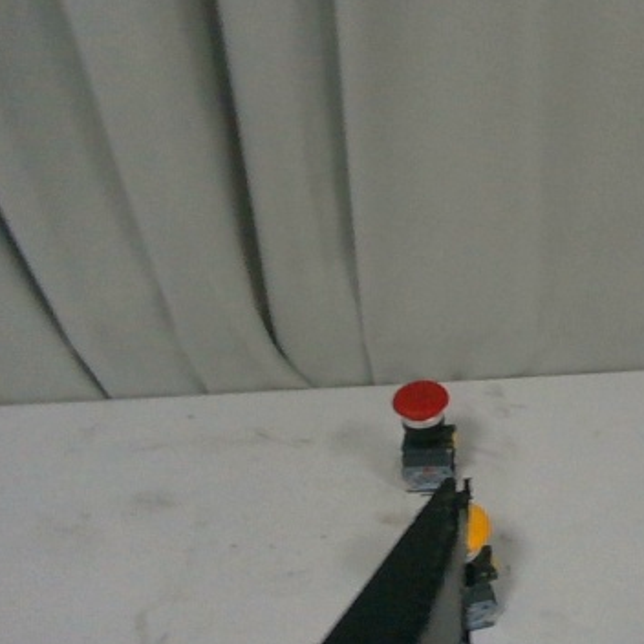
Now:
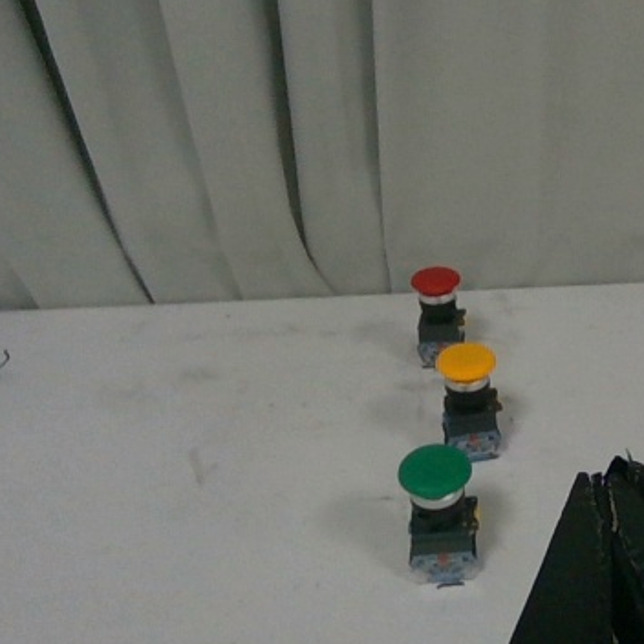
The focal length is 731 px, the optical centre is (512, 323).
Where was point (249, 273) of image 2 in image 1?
[213, 368]
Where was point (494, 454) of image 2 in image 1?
[489, 621]
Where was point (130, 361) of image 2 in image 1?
[77, 481]
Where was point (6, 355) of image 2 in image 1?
out of view
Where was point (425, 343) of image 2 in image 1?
[410, 467]
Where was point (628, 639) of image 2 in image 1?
on the gripper
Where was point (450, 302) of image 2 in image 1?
[438, 424]
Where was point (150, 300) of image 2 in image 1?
[105, 395]
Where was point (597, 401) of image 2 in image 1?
[606, 540]
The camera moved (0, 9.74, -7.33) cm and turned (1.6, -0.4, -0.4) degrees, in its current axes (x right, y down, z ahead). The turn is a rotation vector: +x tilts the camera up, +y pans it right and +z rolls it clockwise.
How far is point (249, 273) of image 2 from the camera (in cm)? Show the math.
Same point in image 1: (213, 368)
Lens distortion: small
Corrected for the turn = (213, 368) rotated by (-1.6, 0.4, 0.4) degrees = (218, 386)
Parallax in y = 386 - 273 = 113 px
Pixels from centre = 386 - 323 = 63 px
Depth = (focal length * move down - pixels from centre * move ahead) / parallax = (731 * 9.74 - 63 * (-7.33)) / 113 = (7119.94 - (-461.79)) / 113 = 7581.73 / 113 = 67.1 cm
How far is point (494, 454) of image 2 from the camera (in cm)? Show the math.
Same point in image 1: (489, 621)
Lens distortion: small
Corrected for the turn = (489, 621) rotated by (-1.6, 0.4, 0.4) degrees = (492, 645)
Parallax in y = 645 - 454 = 191 px
Pixels from centre = 645 - 323 = 322 px
Depth = (focal length * move down - pixels from centre * move ahead) / parallax = (731 * 9.74 - 322 * (-7.33)) / 191 = (7119.94 - (-2360.26)) / 191 = 9480.2 / 191 = 49.6 cm
